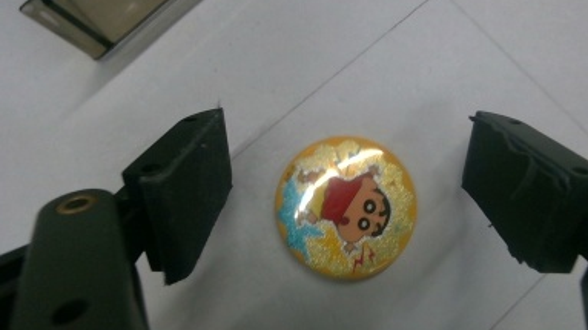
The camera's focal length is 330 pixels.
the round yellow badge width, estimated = 0.043 meters.
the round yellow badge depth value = 0.102 meters.
